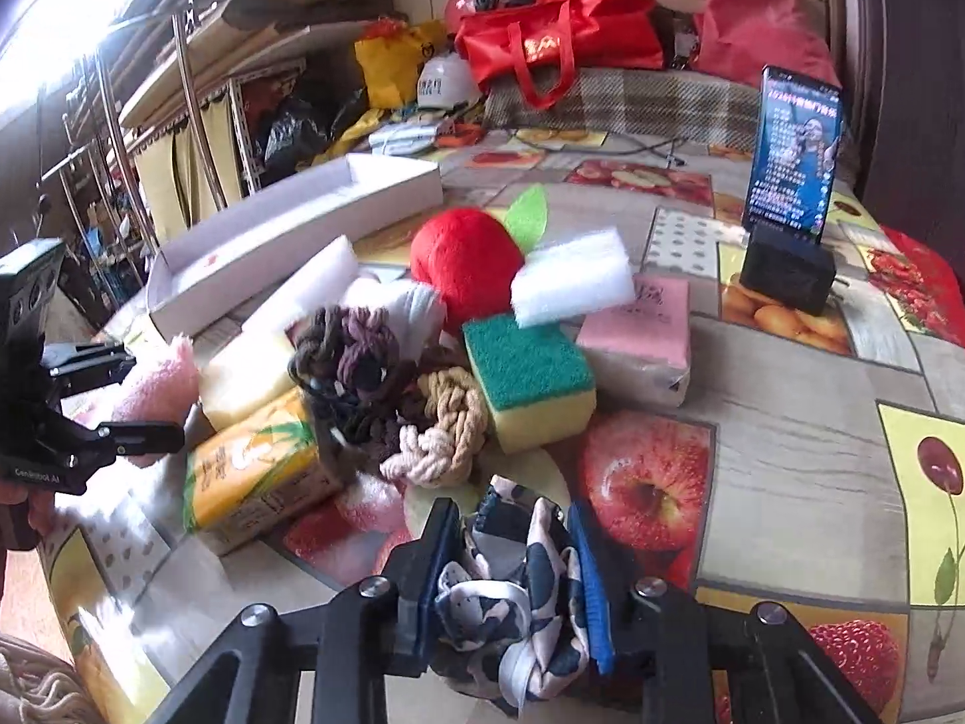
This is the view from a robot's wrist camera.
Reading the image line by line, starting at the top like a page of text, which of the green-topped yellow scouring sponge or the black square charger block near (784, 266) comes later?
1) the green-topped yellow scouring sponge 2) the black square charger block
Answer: 1)
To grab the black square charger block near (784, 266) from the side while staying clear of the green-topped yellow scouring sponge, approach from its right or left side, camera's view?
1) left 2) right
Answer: 2)
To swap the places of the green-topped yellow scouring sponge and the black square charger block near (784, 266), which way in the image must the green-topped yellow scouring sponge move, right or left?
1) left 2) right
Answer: 2)
